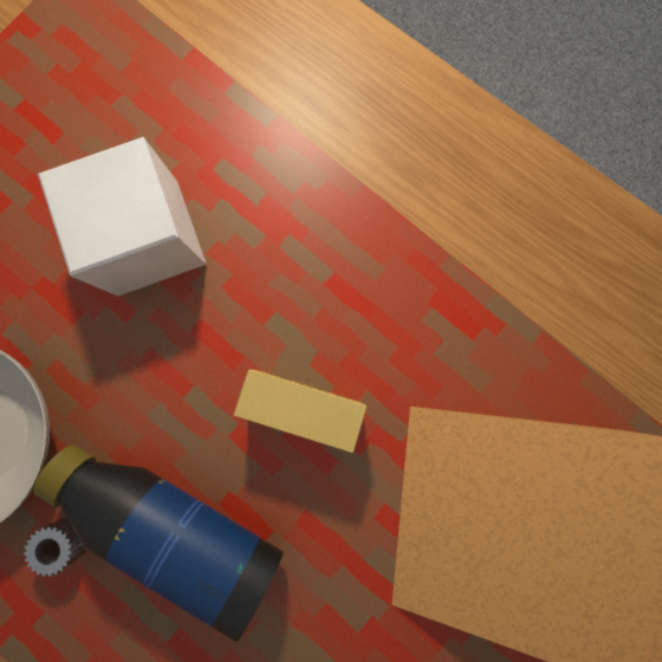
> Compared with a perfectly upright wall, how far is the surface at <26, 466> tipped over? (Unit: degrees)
56
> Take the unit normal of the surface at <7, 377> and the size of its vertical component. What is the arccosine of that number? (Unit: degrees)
35
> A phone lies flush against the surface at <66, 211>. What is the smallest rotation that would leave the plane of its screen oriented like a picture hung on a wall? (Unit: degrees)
90
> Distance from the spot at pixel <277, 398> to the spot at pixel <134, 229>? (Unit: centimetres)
11
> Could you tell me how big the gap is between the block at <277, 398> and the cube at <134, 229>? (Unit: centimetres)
8
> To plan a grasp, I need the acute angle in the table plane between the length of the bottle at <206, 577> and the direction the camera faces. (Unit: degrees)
60
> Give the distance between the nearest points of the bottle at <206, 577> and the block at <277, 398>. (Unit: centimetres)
5
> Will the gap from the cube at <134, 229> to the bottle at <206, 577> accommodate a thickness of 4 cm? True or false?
true
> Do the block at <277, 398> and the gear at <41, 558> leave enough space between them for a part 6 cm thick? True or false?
true
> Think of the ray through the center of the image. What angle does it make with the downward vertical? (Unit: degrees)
6
